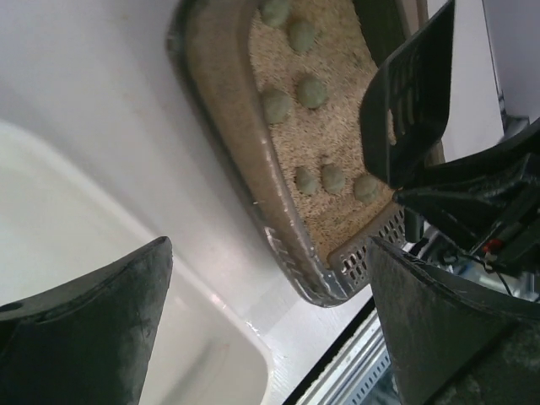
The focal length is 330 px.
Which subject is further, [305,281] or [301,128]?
[301,128]

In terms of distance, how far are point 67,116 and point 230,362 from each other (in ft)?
0.950

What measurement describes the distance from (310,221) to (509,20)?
562mm

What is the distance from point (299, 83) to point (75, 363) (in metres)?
0.330

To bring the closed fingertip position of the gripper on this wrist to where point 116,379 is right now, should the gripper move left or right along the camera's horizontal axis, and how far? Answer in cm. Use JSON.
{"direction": "left", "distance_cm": 4.4}

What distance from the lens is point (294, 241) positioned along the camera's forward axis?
30.3 cm

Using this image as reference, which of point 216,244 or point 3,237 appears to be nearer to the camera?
point 3,237

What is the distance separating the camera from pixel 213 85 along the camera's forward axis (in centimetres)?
23.9

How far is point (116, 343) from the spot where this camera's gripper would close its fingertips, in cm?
7.3

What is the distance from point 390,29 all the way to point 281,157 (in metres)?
0.188

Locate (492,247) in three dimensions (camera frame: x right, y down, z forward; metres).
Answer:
(0.170, 0.034, 0.251)

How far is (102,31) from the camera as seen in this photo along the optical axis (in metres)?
0.261

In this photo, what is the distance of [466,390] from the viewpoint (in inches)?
2.92

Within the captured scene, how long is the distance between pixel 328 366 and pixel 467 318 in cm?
47.2

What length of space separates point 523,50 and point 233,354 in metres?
0.730

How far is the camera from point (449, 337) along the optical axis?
78 mm

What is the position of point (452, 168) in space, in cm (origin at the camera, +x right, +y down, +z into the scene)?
(15.3, -2.9, 27.6)

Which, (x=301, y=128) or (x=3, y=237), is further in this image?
(x=301, y=128)

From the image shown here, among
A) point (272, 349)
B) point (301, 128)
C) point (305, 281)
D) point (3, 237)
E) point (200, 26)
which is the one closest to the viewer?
point (200, 26)

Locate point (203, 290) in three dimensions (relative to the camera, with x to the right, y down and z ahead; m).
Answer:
(-0.071, 0.091, 0.340)

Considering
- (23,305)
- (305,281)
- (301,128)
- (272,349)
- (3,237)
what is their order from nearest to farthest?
(23,305) < (3,237) < (305,281) < (301,128) < (272,349)

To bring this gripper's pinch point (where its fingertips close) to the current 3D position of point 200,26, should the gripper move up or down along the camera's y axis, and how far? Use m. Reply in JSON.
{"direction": "up", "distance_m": 0.142}

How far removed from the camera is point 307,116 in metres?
0.367

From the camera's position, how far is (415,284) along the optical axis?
0.315ft

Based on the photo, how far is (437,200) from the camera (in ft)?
0.881

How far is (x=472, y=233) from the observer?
262 mm

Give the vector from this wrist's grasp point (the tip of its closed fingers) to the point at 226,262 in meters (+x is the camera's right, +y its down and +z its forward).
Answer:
(-0.048, 0.047, 0.211)
